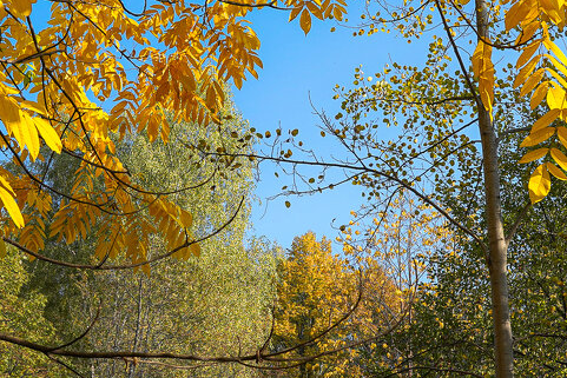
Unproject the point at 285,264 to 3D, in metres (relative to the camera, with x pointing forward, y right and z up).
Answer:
(25.66, 0.19, -2.79)

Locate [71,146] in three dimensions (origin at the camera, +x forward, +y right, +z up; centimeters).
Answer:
(229, -70, 15)

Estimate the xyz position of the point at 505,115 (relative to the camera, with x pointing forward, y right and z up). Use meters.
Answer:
(7.75, 2.68, 0.89)

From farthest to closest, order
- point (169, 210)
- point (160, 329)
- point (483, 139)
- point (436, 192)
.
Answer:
1. point (160, 329)
2. point (436, 192)
3. point (483, 139)
4. point (169, 210)

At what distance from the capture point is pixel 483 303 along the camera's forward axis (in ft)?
26.8

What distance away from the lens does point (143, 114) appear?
2766 millimetres

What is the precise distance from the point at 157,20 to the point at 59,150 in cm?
167

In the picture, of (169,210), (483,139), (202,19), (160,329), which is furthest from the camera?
(160,329)

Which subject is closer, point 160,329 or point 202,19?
point 202,19

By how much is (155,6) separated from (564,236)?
619 centimetres

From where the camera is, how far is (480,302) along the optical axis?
8.20m

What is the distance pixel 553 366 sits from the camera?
7.27m

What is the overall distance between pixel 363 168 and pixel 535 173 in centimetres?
230

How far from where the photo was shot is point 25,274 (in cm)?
1823

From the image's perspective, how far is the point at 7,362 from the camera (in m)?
16.6

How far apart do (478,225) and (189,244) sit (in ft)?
21.0

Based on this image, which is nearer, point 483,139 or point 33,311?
point 483,139

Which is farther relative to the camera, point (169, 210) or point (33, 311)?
point (33, 311)

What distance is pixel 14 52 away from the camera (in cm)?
255

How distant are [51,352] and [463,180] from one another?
22.0 ft

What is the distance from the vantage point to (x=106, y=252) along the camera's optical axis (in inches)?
80.4

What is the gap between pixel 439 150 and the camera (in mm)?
5785

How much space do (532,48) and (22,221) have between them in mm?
1192
